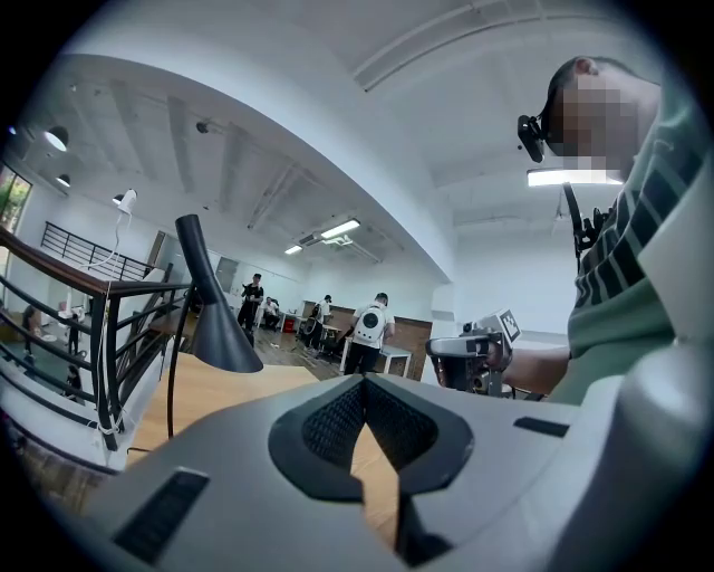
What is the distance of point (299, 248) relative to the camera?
493.6cm

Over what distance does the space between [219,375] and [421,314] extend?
3261mm

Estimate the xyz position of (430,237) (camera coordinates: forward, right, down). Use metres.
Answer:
(2.050, 0.909, -0.684)

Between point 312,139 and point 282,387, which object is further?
point 312,139

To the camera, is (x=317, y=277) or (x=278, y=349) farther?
(x=317, y=277)

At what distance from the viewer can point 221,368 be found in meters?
0.222

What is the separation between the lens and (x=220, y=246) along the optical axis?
4911 millimetres

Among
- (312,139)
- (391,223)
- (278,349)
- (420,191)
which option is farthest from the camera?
(278,349)

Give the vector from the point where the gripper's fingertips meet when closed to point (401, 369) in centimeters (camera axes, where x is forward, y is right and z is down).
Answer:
(318.0, 84.8, 160.7)

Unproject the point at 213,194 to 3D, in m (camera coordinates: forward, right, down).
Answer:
(3.727, -4.413, -2.867)

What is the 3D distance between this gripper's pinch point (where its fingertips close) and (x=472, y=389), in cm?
27.2

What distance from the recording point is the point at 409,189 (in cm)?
171.0

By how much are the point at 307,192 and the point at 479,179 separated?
315.4 centimetres

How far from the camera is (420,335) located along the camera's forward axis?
3220 mm

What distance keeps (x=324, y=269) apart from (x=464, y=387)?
610.3 cm

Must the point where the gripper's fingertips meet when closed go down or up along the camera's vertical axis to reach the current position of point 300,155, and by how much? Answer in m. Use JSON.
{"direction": "up", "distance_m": 0.994}

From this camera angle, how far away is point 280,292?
625.3 cm

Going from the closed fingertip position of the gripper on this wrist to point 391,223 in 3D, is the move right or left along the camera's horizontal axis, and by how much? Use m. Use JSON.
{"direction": "right", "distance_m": 0.298}

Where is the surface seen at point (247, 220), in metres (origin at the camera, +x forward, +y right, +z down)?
(5.164, -4.067, -2.499)

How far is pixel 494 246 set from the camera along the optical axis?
8.215ft

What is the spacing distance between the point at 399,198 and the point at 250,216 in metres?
5.278

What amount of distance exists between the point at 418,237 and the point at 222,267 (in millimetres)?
6805

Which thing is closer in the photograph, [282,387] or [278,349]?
[282,387]

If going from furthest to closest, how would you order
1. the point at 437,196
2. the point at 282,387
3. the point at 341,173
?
the point at 437,196 > the point at 341,173 > the point at 282,387

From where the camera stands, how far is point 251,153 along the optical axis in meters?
2.362

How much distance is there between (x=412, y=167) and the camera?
1752 millimetres

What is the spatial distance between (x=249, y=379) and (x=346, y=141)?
1735 mm
